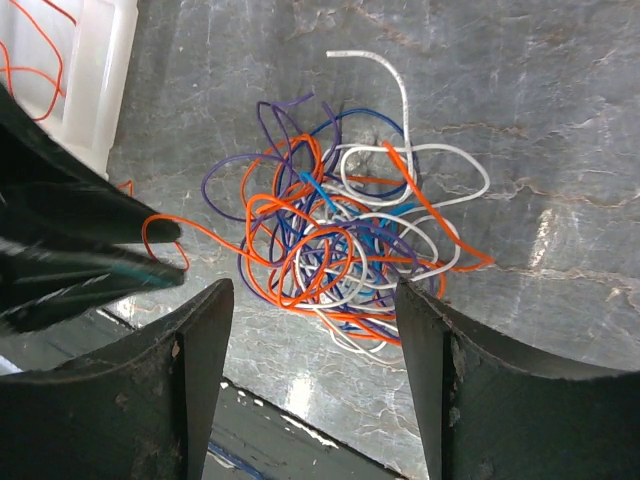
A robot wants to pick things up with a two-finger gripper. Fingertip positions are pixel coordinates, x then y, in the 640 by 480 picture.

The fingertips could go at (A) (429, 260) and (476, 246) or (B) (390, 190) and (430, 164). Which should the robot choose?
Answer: B

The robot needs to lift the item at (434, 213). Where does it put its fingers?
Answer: [[396, 204], [440, 174]]

